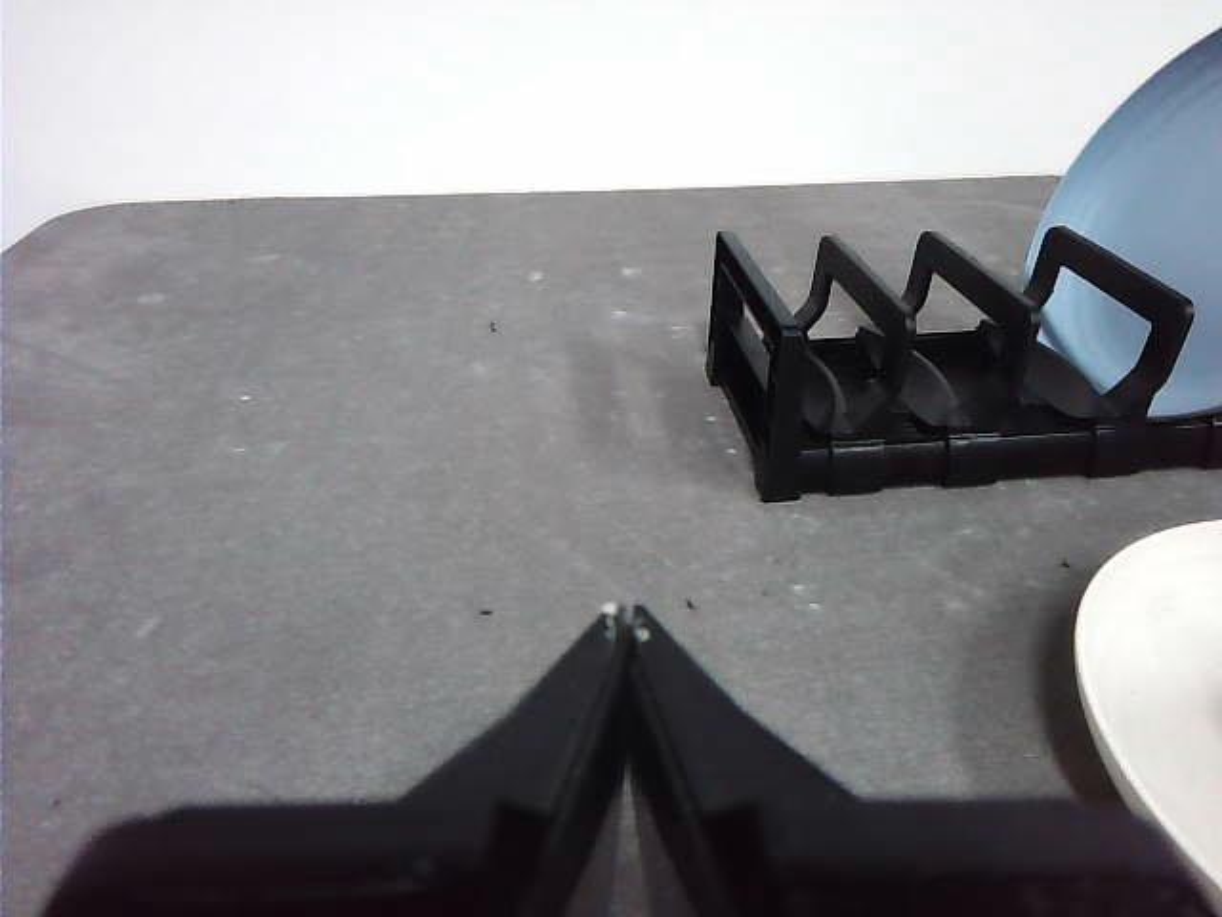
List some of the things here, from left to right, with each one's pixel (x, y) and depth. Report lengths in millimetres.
black dish rack: [841, 392]; 396 mm
light blue plate: [1146, 186]; 450 mm
white plate: [1148, 631]; 286 mm

